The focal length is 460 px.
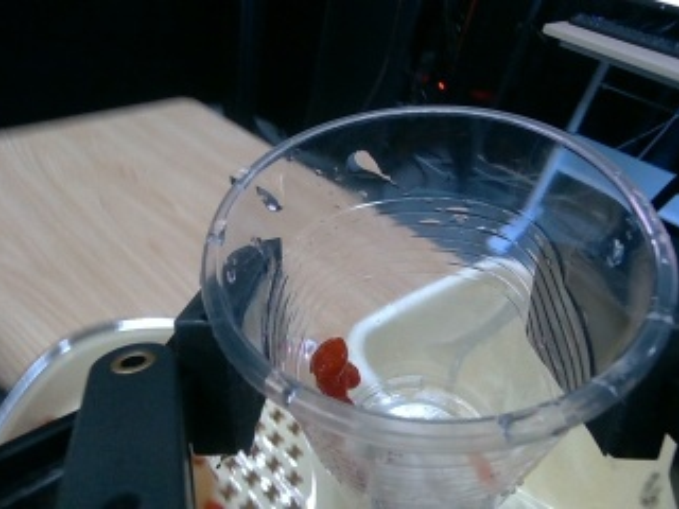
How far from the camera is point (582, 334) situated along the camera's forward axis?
3.56 inches

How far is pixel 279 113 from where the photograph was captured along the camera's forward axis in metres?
1.706

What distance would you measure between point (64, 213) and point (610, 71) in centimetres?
170.3

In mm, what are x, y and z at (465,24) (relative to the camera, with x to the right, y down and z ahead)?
(516, -940, 1848)

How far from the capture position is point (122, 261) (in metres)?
0.440

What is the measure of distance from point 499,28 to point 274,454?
1.970 meters

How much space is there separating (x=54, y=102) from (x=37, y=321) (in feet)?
3.273

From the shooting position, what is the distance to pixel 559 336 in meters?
0.103

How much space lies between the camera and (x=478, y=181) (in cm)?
11.3

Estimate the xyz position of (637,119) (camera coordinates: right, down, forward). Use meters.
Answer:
(1.066, -0.483, 1.587)

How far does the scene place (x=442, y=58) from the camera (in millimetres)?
1973

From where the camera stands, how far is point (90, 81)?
1203 millimetres

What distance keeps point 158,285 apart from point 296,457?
262 mm

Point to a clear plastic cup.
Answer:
[444,264]

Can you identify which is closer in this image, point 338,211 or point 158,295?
point 338,211

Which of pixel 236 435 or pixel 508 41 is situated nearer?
pixel 236 435

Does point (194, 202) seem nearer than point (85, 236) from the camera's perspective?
No

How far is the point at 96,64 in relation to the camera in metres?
1.194
